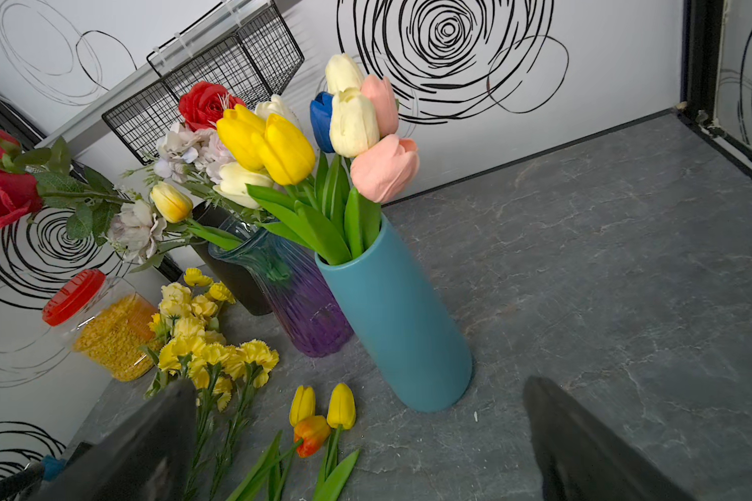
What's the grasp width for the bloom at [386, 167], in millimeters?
32 mm.
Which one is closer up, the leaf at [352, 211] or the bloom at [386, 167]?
The bloom.
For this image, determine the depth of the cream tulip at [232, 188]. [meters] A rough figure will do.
0.26 m.
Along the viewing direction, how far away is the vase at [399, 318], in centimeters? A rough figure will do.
30 cm.
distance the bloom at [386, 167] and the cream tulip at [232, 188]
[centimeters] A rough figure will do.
12 cm.
